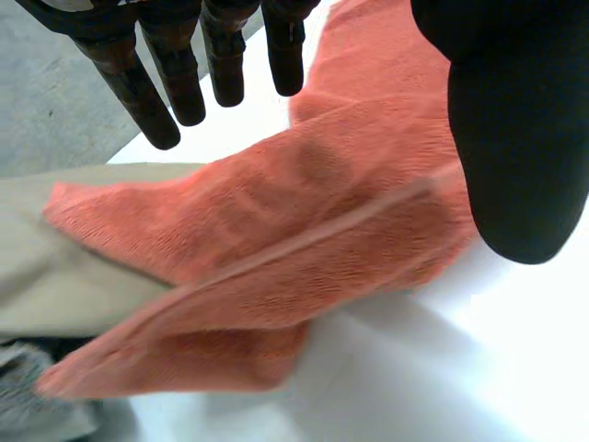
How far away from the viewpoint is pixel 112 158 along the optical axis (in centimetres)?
54.5

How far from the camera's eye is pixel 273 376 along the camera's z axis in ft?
0.679

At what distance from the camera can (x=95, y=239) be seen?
0.701ft

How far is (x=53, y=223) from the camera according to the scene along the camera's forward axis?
0.216 m

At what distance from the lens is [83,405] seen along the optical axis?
172 mm

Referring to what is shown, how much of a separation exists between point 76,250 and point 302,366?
150 mm

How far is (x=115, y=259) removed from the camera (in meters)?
0.215

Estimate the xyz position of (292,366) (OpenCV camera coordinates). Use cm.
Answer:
(-0.2, 8.4, 21.2)

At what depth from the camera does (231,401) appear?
0.210 meters

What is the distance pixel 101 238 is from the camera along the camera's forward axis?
214 millimetres

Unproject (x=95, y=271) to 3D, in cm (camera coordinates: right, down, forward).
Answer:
(-11.7, 2.8, 21.0)

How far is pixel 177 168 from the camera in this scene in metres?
0.331

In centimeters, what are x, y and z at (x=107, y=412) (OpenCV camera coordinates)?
(-11.8, 11.8, 22.4)
